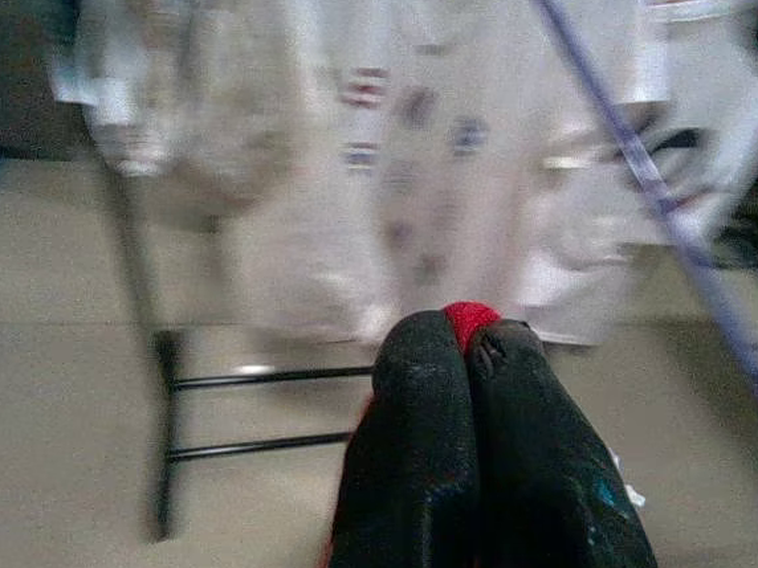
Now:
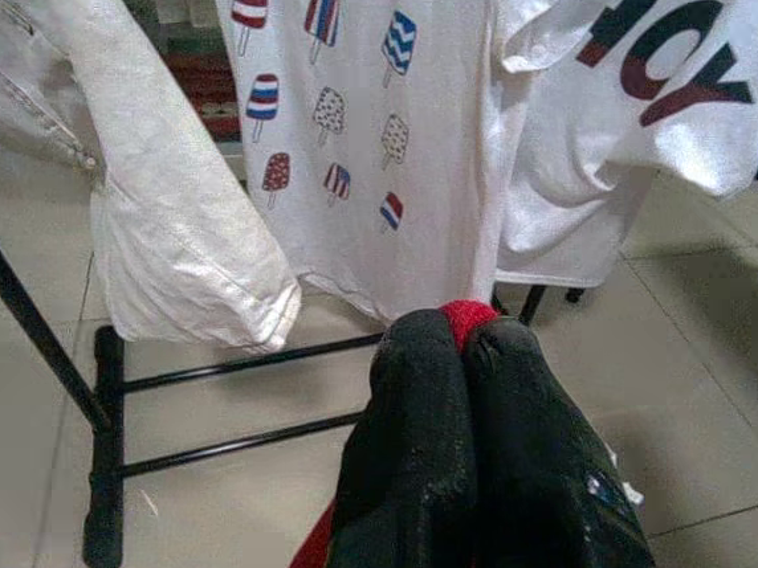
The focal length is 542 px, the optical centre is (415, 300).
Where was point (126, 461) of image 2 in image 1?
[180, 447]
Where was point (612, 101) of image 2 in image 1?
[623, 193]
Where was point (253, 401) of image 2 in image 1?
[292, 410]
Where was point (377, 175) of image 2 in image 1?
[431, 232]
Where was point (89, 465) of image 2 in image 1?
[150, 447]
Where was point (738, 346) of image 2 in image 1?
[714, 408]
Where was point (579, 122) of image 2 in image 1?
[594, 205]
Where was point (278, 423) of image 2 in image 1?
[313, 430]
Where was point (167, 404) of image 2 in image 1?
[218, 404]
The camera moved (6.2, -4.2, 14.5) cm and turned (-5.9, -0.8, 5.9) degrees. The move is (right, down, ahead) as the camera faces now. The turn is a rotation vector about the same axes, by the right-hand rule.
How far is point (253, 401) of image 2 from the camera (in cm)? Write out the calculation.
Same point in image 1: (292, 410)
Lens distortion: small
Without the rotation = (292, 410) rotated by (5.9, 0.8, -5.9) degrees = (311, 364)
Disparity in x = 311 − 253 = 58 px
Pixels from centre = 311 − 415 = -104 px
Depth = (focal length × move right − pixels from centre × move ahead) ÷ disparity = (542 × 6.2 − (-104) × 14.5) ÷ 58 = (3360.4 − (-1508)) ÷ 58 = 4868.4 ÷ 58 = 83.9 cm
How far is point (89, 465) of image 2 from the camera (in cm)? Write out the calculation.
Same point in image 1: (150, 447)
Lens distortion: small
Without the rotation = (150, 447) rotated by (5.9, 0.8, -5.9) degrees = (179, 413)
Disparity in x = 179 − 89 = 90 px
Pixels from centre = 179 − 415 = -236 px
Depth = (focal length × move right − pixels from centre × move ahead) ÷ disparity = (542 × 6.2 − (-236) × 14.5) ÷ 90 = (3360.4 − (-3422)) ÷ 90 = 6782.4 ÷ 90 = 75.4 cm
